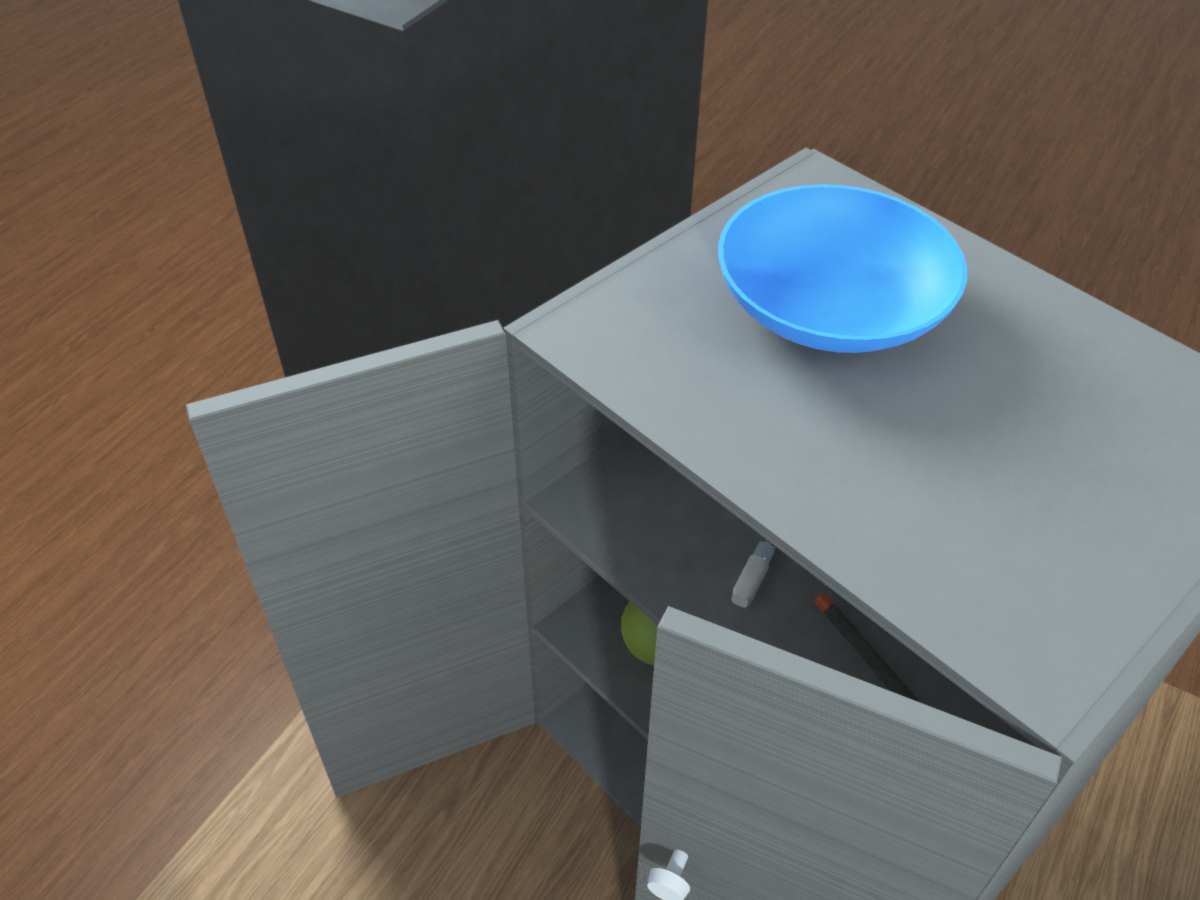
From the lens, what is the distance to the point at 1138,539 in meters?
0.586

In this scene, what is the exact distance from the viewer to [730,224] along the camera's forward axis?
704 millimetres

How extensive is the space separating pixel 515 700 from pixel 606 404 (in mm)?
454

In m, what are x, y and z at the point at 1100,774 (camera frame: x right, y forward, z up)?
(0.464, 1.032, -0.301)

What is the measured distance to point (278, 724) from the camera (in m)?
2.008

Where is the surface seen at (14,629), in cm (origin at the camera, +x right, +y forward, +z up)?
(-112.5, 213.8, -34.5)

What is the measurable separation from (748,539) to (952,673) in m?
0.267

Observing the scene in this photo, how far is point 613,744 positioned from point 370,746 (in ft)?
0.736

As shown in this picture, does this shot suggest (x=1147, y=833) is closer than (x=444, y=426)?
No

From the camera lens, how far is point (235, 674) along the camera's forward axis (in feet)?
6.810

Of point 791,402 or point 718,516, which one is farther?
point 718,516

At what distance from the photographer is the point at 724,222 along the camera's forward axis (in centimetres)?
76.7

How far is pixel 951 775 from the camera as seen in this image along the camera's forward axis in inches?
20.74

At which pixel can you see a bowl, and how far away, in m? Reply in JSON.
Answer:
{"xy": [841, 267], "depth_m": 0.729}

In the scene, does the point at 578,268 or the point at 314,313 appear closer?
the point at 314,313

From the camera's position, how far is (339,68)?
1.391 m

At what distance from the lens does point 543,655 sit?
0.979 meters

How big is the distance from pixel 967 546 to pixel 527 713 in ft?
1.849
